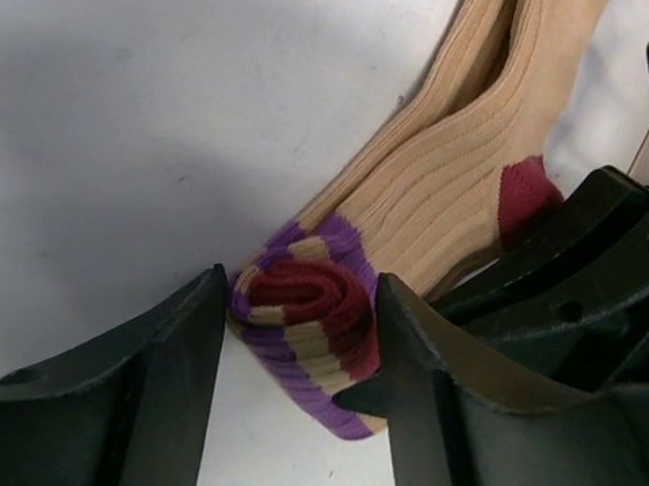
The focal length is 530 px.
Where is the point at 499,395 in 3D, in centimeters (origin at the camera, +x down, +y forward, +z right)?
(1.9, 6.6, 2.2)

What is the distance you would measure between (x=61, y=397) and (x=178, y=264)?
83 mm

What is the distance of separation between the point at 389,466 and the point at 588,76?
8.24 inches

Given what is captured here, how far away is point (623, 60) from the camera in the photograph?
0.248 meters

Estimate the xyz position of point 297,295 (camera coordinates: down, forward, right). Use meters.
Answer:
(0.015, 0.150, -0.008)

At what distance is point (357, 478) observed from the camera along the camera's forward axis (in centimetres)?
25.6

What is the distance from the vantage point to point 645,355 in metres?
0.169

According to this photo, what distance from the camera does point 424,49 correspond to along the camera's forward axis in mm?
165

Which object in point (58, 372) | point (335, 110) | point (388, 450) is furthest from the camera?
point (388, 450)

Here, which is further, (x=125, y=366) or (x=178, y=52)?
(x=178, y=52)

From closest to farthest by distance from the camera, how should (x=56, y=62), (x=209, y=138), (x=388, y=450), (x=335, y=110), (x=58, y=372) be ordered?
(x=58, y=372) < (x=56, y=62) < (x=209, y=138) < (x=335, y=110) < (x=388, y=450)

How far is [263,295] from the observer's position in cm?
15.0

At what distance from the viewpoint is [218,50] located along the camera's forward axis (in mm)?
124

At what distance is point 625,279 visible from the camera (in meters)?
0.162

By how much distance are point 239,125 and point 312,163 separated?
0.028 m

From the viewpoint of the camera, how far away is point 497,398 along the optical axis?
0.064 metres

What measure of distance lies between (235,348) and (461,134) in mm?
102

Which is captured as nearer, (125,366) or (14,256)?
(125,366)

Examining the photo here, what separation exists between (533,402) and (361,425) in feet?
0.447

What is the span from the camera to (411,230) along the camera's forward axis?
185 millimetres

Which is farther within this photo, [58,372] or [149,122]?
[149,122]

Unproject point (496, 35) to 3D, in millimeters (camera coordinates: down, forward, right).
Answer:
(-70, 176, 58)

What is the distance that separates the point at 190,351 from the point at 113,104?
0.057 metres
